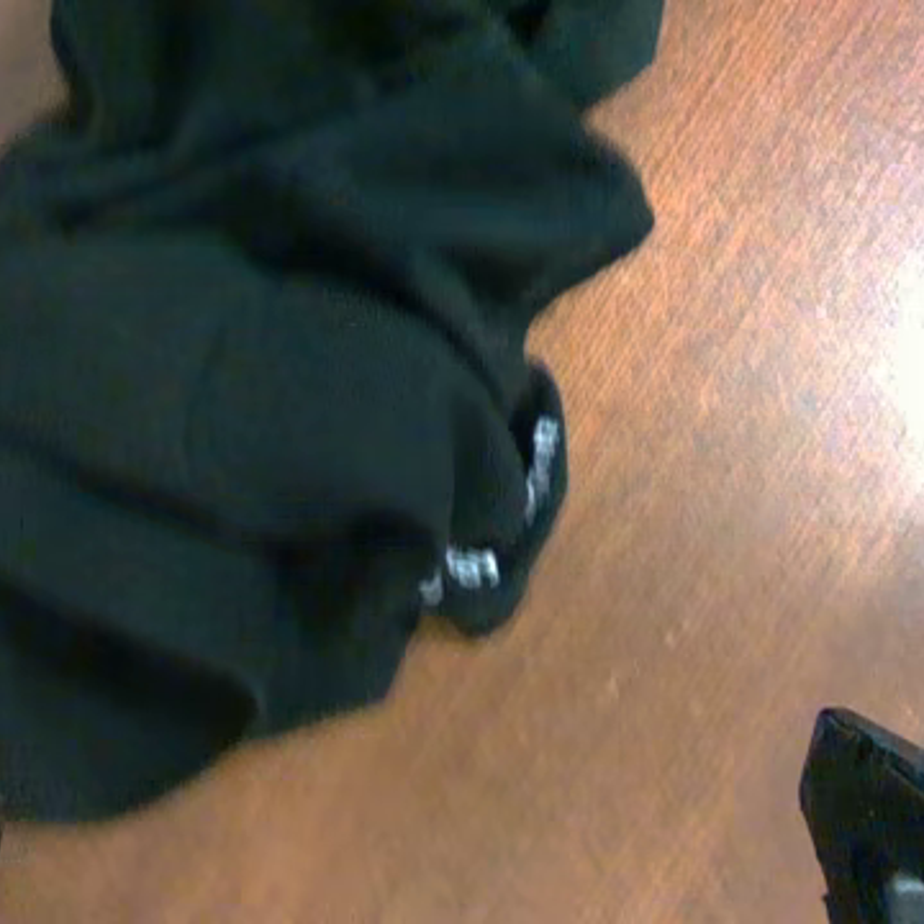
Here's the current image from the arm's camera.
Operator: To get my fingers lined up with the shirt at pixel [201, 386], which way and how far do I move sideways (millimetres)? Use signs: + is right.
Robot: -58
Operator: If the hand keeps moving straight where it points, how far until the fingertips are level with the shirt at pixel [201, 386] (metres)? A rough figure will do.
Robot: 0.15
